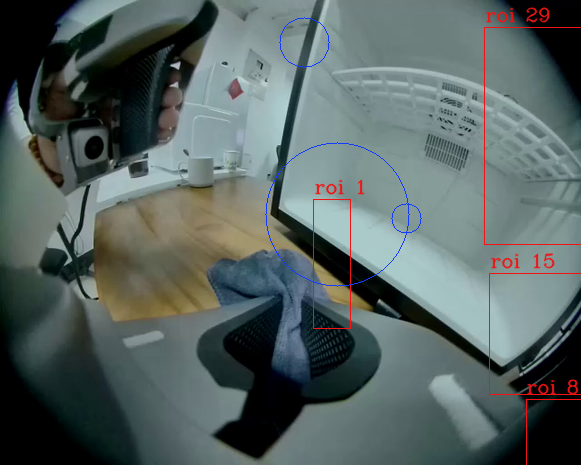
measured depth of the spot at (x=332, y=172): 0.25 m
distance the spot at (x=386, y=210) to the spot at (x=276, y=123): 2.49 m
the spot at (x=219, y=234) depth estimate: 0.20 m
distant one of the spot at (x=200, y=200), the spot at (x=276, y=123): The spot at (x=276, y=123)
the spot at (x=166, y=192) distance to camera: 0.31 m
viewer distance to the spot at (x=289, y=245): 0.21 m
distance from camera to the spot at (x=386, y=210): 0.28 m
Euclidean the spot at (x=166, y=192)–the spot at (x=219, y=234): 0.31 m
